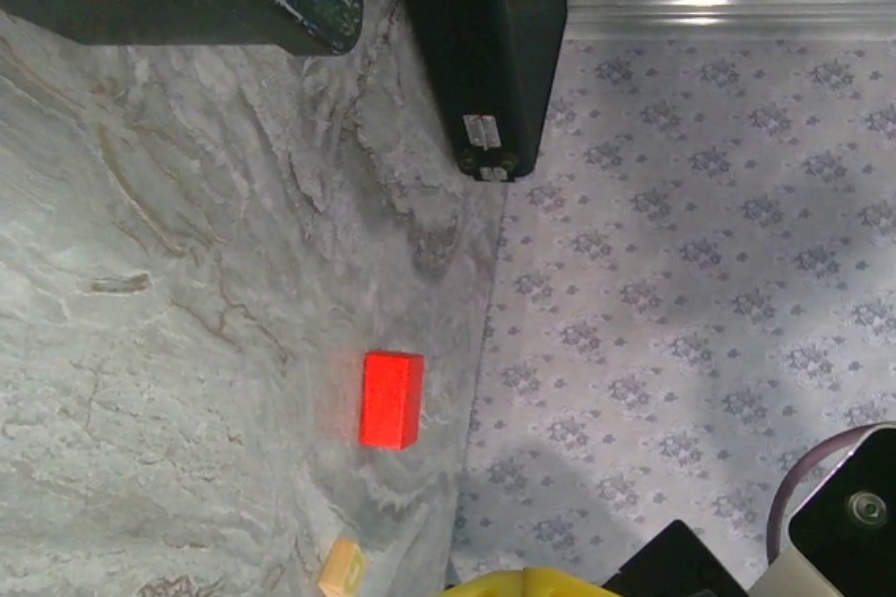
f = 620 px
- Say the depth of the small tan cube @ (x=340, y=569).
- around 371 mm
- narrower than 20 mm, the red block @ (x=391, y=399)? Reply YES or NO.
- NO
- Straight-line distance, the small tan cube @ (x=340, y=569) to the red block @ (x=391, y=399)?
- around 107 mm
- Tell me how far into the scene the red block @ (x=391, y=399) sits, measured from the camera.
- around 395 mm
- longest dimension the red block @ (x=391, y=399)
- around 62 mm
